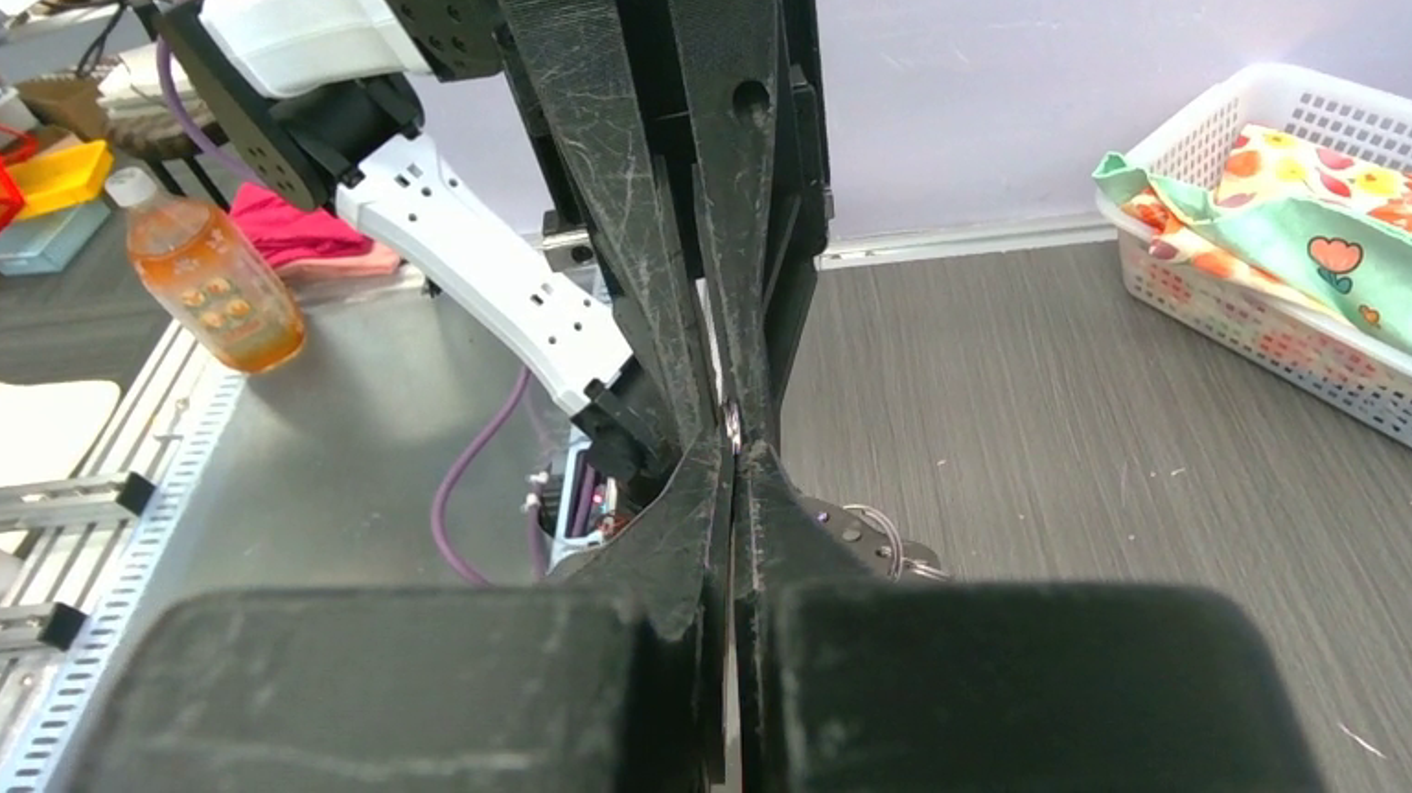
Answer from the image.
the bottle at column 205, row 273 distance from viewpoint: 66.8 cm
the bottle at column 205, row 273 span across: 8.5 cm
